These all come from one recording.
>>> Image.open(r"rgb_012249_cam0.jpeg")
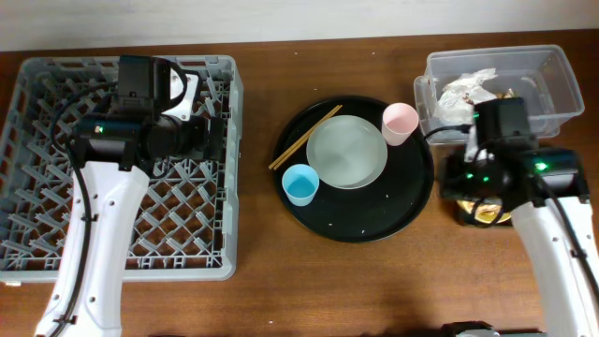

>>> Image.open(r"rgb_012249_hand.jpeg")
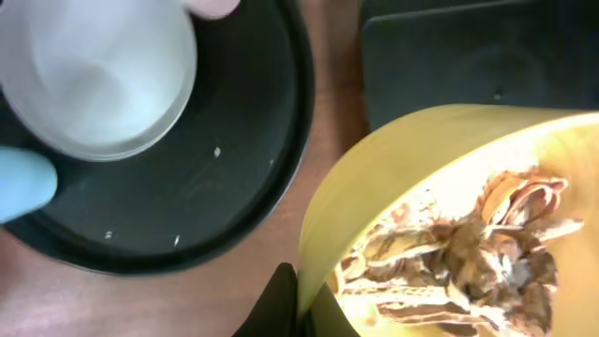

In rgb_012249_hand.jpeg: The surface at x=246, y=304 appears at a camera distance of 32.1 cm.
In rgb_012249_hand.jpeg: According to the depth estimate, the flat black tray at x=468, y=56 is 28.3 cm from the camera.
